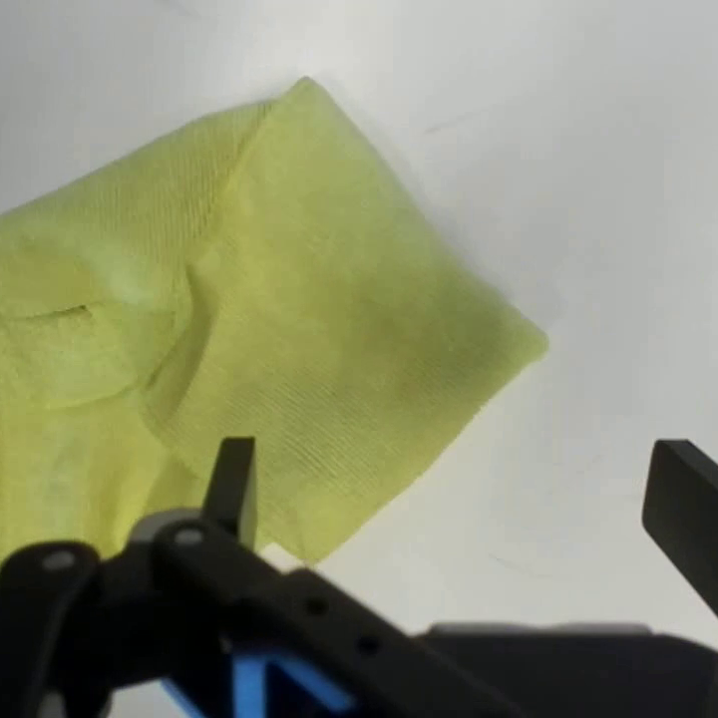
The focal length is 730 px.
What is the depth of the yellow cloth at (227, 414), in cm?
24.4
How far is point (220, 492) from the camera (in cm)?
13.1
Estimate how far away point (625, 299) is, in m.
0.25
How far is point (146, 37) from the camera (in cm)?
25.6
